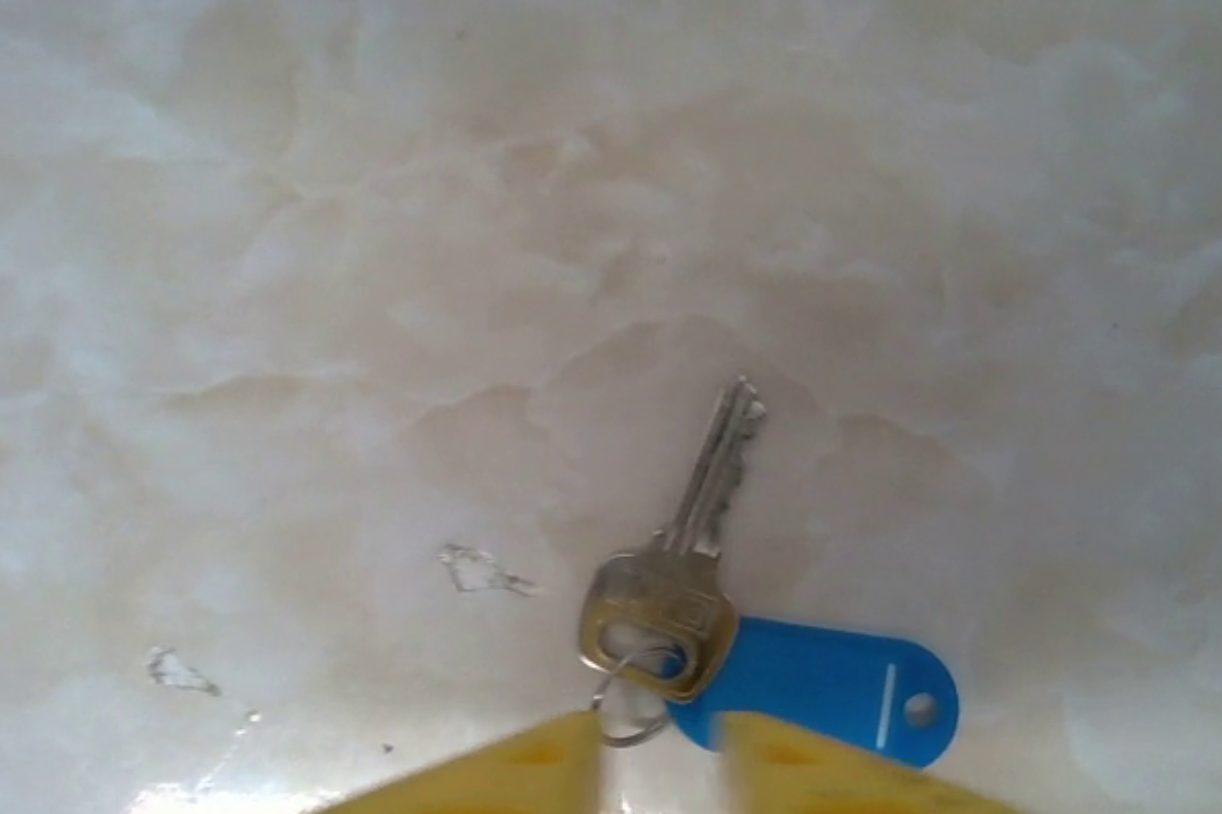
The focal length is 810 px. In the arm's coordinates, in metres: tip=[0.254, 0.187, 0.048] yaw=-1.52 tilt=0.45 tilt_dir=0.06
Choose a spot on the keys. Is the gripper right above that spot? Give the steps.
Keys: at (681, 571)
Spot straight below the gripper: (663, 661)
Error right in the picture ~ 0.004 m
Error up in the picture ~ 0.015 m
Picture right, in the arm's axes = (cos(yaw), sin(yaw)) = (cos(-1.52), sin(-1.52)) = (0.051, -0.999)
Picture up, in the arm's axes = (-sin(yaw), cos(yaw)) = (0.999, 0.051)
Move = error right * picture right + error up * picture up = 0.004 * (0.051, -0.999) + 0.015 * (0.999, 0.051) = (0.015, -0.003) m
New position = tip + move = (0.254, 0.187) + (0.015, -0.003) = (0.269, 0.184) m
Length of the move = sqrt(0.015**2 + (-0.003)**2) = 0.015 m
Lined up (within 0.02 m)? 0.015 < 0.02, so yes
